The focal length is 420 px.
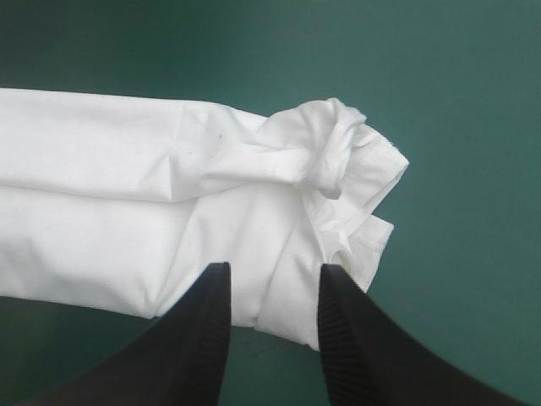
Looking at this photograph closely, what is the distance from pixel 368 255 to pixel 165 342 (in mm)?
237

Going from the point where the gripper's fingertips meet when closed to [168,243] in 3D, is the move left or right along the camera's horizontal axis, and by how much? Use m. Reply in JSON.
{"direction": "left", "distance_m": 0.077}

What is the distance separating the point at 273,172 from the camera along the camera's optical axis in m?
0.274

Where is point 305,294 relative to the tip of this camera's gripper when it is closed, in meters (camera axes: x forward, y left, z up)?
(0.143, -0.021, -0.038)

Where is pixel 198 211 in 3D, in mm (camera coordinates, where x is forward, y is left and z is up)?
(309, 53, -21)

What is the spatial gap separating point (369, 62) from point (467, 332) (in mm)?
203

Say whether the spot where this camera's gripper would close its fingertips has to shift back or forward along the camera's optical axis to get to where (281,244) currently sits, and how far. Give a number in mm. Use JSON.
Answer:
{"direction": "forward", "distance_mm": 160}

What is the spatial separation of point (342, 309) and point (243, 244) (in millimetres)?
201

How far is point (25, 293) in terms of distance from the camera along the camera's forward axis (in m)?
0.316

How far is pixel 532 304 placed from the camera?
11.01 inches

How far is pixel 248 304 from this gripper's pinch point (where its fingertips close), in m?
0.168

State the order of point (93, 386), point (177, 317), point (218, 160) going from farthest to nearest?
point (218, 160)
point (177, 317)
point (93, 386)

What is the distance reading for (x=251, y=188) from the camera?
0.968 ft

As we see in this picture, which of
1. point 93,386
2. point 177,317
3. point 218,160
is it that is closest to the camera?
point 93,386

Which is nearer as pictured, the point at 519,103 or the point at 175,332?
the point at 175,332

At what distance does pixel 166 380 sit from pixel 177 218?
254 millimetres

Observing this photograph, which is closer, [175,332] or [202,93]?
[175,332]

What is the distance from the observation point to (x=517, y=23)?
12.15 inches

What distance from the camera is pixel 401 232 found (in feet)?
0.972

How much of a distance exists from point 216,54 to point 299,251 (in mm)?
169

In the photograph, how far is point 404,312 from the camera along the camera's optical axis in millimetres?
289

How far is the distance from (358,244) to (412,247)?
3.7 cm

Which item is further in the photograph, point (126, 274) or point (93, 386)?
point (126, 274)

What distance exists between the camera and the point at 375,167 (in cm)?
28.9

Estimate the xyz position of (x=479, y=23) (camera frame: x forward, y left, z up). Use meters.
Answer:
(0.312, -0.155, 0.119)

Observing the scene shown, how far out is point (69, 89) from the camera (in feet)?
1.111

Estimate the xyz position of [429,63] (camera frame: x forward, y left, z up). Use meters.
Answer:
(0.312, -0.119, 0.089)
